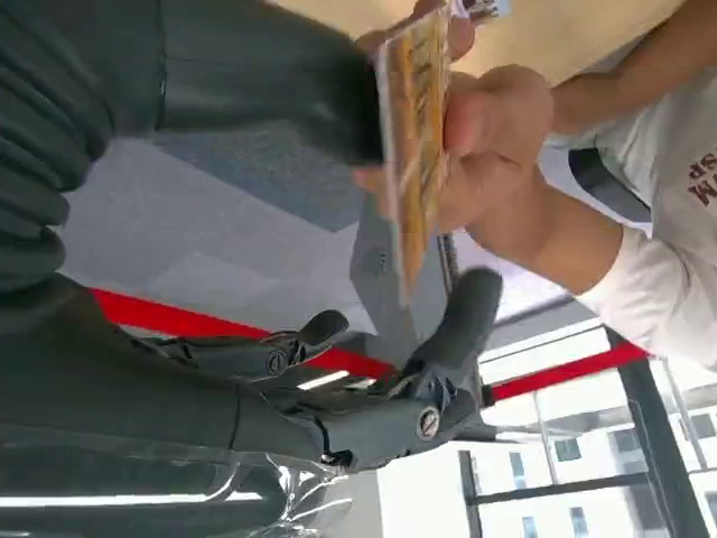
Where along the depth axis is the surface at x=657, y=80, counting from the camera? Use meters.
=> The camera is 0.485 m from the surface at x=657, y=80.
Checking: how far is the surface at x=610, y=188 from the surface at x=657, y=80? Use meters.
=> approx 0.401 m
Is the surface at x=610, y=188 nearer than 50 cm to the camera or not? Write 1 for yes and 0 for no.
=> 0
